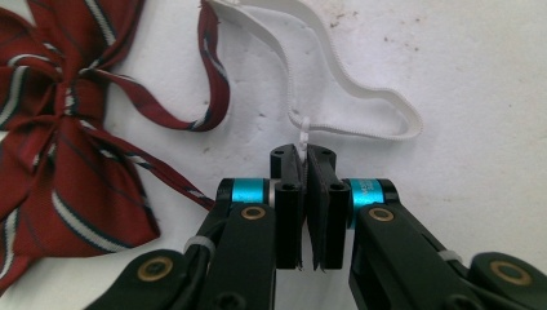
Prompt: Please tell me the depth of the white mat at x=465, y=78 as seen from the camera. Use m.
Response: Roughly 0.107 m.

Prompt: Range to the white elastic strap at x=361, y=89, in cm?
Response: Estimated at 11.2 cm.

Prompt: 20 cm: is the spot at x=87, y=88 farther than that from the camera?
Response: No.

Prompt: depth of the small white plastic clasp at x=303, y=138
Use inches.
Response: I'd estimate 4.1 in.

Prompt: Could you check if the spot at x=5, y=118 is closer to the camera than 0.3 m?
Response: Yes.

